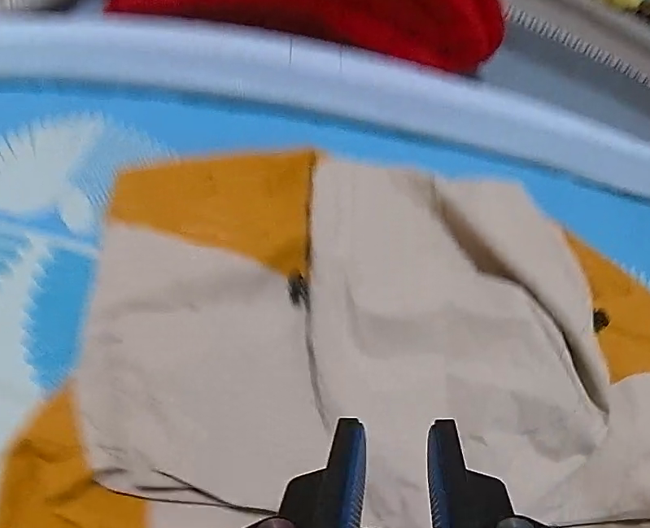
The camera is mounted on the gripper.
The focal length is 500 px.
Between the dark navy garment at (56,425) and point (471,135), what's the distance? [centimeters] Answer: Not in this picture.
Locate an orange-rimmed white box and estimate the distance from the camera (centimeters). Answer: Not in frame.
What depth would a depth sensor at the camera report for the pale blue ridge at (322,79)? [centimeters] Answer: 59.6 cm.
